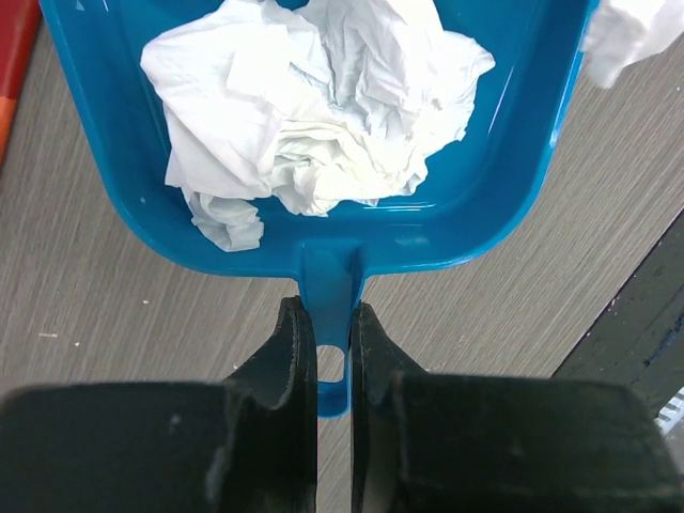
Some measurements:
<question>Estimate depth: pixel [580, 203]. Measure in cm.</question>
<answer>about 26.5 cm</answer>
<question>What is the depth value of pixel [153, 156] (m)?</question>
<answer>about 0.120 m</answer>
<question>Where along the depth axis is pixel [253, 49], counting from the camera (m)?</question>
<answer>about 0.085 m</answer>
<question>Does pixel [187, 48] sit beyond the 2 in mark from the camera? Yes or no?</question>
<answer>yes</answer>
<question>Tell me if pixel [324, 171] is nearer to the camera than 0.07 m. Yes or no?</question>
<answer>no</answer>
